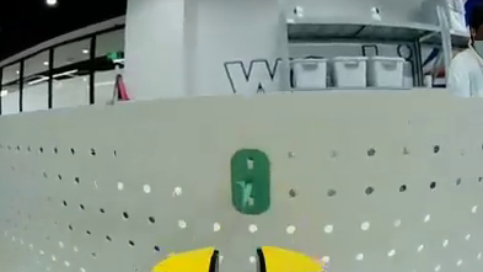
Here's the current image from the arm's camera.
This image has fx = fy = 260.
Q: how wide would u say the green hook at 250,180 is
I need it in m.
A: 0.026 metres
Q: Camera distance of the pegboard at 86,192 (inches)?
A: 7.6 inches
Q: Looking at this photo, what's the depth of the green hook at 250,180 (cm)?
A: 16.5 centimetres
